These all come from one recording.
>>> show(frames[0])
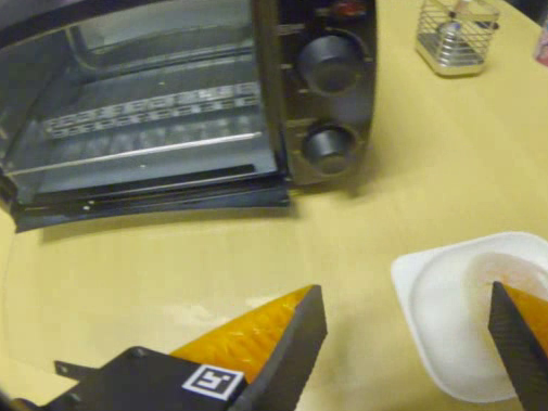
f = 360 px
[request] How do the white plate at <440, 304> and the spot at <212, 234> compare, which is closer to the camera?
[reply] white plate at <440, 304>
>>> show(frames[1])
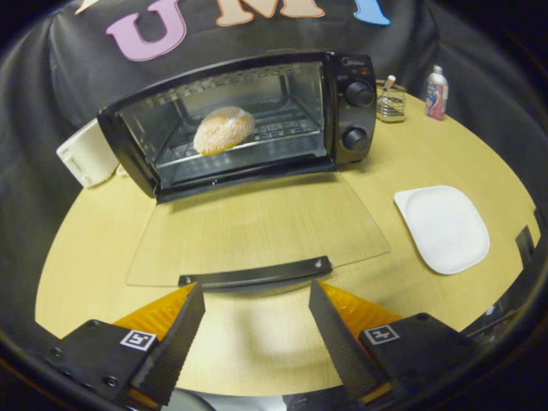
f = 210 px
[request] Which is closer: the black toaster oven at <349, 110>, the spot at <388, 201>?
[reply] black toaster oven at <349, 110>
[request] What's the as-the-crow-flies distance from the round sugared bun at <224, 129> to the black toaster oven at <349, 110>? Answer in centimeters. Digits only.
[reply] 16.0
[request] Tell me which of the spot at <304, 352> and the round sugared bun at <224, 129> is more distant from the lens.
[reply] round sugared bun at <224, 129>
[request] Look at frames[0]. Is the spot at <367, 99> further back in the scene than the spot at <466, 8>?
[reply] No
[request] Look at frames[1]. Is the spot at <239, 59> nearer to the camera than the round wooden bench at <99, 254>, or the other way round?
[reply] spot at <239, 59>
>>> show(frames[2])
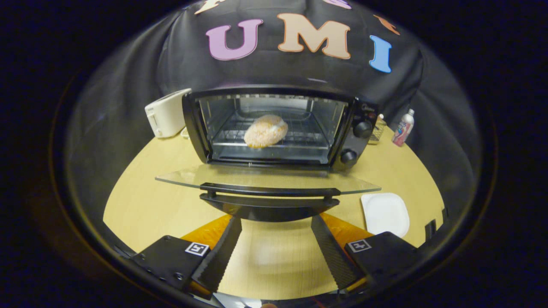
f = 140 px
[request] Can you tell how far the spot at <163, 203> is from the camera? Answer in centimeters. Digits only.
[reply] 21.6
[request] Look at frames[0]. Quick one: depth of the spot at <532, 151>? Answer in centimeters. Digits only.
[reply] 29.9
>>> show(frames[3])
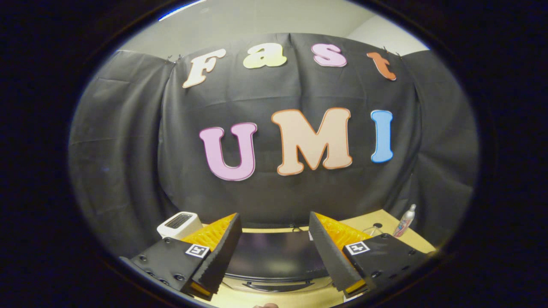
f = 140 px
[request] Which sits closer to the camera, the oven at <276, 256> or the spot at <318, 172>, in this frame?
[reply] oven at <276, 256>
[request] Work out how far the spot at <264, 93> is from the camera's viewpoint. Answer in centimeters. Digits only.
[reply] 55.6
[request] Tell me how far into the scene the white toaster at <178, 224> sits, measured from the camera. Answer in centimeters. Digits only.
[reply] 41.3
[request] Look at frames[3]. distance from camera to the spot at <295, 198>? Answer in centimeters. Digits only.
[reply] 63.9
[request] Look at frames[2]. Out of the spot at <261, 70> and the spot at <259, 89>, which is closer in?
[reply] spot at <259, 89>
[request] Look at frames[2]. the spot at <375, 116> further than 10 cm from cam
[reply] Yes
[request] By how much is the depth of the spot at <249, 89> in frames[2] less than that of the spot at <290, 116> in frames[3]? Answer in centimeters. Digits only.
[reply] 38.0
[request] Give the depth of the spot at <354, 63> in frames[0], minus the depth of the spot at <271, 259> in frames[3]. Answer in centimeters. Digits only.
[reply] -18.9
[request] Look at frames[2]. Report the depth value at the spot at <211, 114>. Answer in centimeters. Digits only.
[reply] 25.6
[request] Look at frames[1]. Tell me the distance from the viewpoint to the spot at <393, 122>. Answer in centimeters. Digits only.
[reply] 43.7
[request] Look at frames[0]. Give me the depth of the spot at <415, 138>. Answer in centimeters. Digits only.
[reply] 33.0
